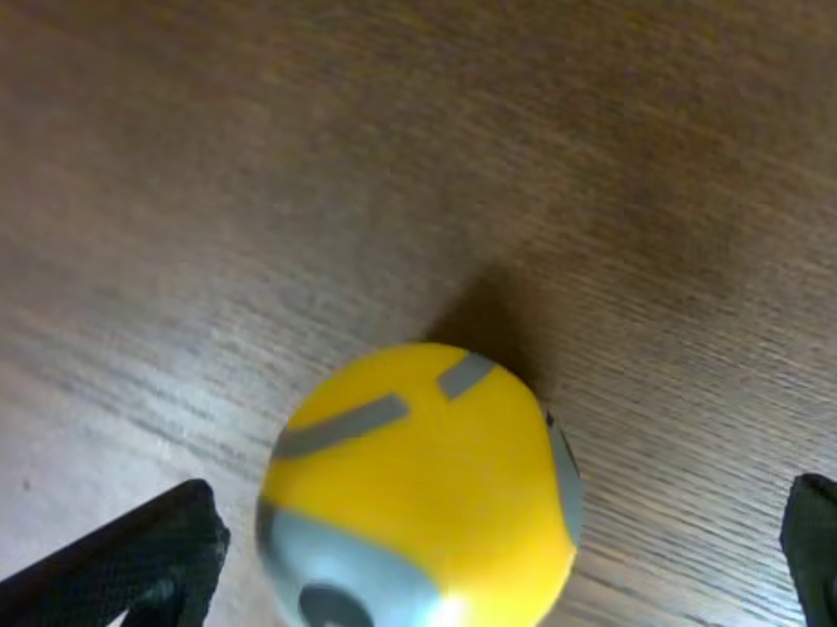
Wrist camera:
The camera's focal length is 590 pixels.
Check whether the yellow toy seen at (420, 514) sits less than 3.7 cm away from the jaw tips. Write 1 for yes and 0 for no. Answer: 1
